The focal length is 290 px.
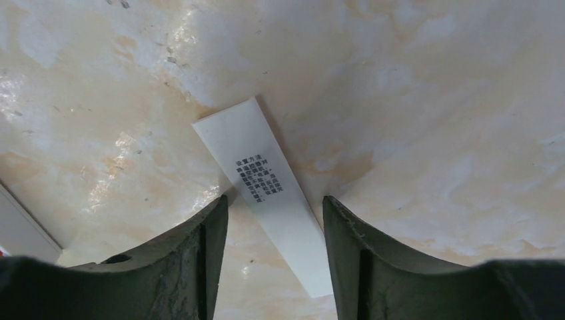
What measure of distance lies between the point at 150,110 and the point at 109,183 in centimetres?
5.0

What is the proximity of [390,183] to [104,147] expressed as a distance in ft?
0.446

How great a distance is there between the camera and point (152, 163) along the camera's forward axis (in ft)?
0.440

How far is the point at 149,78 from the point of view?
110 millimetres

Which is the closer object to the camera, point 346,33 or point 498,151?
point 346,33

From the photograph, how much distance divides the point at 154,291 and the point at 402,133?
111 millimetres

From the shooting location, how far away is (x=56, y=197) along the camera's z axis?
5.73 inches

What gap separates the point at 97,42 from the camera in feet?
0.334

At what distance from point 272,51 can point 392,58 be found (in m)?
0.045

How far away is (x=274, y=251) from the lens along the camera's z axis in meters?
0.175

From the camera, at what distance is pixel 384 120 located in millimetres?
123

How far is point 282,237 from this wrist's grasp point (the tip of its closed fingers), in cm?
3.0

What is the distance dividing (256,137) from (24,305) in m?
0.098

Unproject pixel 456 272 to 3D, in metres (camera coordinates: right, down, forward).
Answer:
(0.026, 0.016, 0.042)

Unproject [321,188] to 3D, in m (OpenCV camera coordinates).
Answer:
(0.019, 0.013, 0.145)

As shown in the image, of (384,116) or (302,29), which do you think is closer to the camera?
(302,29)

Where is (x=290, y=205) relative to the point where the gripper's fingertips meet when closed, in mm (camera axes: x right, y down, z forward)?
(8, 3, 3)

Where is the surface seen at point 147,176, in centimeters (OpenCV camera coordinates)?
(-6.5, 0.7, 13.9)

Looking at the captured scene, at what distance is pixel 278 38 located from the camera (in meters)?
0.102

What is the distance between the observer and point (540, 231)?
16.9 centimetres

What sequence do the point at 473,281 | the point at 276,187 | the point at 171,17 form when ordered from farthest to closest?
the point at 276,187, the point at 171,17, the point at 473,281

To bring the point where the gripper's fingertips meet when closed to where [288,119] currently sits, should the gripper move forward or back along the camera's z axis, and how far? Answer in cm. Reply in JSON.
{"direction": "back", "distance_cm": 2.7}

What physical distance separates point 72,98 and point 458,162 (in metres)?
0.172

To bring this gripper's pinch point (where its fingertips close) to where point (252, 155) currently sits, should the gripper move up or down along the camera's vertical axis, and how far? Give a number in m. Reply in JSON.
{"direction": "up", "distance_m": 0.023}

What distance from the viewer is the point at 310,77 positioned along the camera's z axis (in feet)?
0.364

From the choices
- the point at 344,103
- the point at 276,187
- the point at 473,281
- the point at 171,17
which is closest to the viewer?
the point at 473,281

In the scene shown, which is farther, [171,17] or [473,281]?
[171,17]
